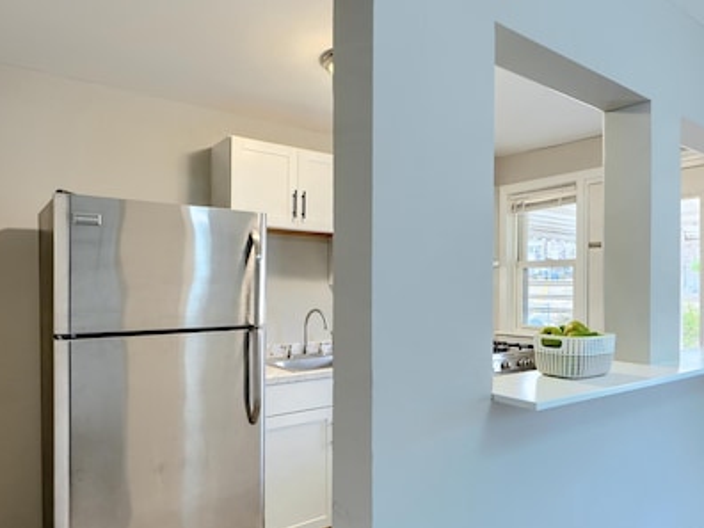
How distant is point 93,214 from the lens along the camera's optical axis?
6.74ft

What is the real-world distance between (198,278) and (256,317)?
0.31m

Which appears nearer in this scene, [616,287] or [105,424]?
[616,287]

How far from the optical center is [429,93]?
1.07m

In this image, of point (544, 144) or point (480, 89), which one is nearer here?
point (480, 89)

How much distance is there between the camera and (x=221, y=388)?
7.52 ft

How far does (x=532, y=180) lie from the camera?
379 cm

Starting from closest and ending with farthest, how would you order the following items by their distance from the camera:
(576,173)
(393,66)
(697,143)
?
(393,66), (697,143), (576,173)

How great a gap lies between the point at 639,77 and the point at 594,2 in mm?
294

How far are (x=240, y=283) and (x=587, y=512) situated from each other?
1656 mm

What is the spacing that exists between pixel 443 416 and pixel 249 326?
1474mm

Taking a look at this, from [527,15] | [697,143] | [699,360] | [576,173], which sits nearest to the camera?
[527,15]

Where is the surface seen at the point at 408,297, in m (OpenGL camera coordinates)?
(0.12, -0.07, -1.02)

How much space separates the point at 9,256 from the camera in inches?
104

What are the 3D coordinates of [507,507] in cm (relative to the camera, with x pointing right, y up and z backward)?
(37, -58, -116)

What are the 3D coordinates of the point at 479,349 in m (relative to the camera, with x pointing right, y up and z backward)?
(0.29, -0.19, -1.12)

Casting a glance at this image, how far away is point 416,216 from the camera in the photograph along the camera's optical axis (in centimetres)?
104

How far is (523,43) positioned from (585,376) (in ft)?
2.85

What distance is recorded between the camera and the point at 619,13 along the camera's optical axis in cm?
151

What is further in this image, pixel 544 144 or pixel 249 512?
pixel 544 144

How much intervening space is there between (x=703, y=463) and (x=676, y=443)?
0.84 feet

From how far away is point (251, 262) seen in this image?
2.41m

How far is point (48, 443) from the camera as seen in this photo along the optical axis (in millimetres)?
2187
